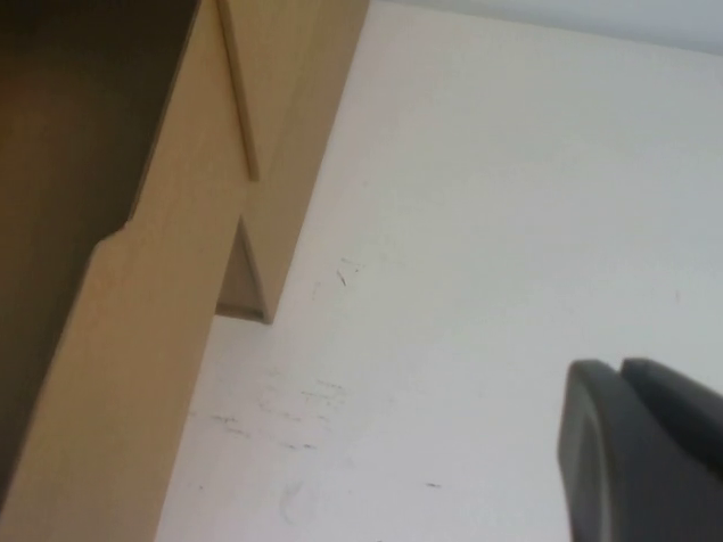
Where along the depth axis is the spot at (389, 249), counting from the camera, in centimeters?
51.1 centimeters
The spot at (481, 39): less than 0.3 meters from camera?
Nope
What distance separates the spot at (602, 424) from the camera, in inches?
3.6 inches
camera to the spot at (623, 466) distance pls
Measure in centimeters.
7.0 centimeters
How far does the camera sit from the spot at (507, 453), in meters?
0.420 meters
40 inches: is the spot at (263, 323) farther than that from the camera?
Nope
